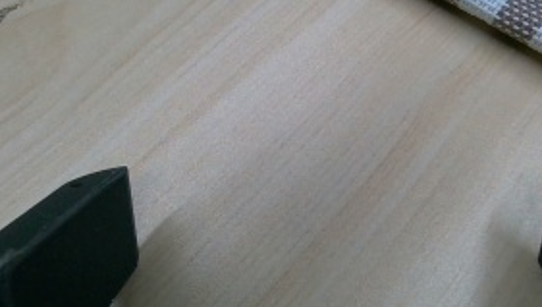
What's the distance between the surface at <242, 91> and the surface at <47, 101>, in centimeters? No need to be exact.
roughly 5 cm

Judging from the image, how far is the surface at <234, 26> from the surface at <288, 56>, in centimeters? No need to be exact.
roughly 2 cm

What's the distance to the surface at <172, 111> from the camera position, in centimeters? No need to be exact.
roughly 12 cm

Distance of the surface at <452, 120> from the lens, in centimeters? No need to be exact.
roughly 11 cm

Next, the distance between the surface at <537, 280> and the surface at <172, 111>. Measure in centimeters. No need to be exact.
roughly 10 cm

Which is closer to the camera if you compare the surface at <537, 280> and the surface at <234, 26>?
the surface at <537, 280>

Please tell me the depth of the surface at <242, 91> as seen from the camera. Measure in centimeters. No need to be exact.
roughly 12 cm

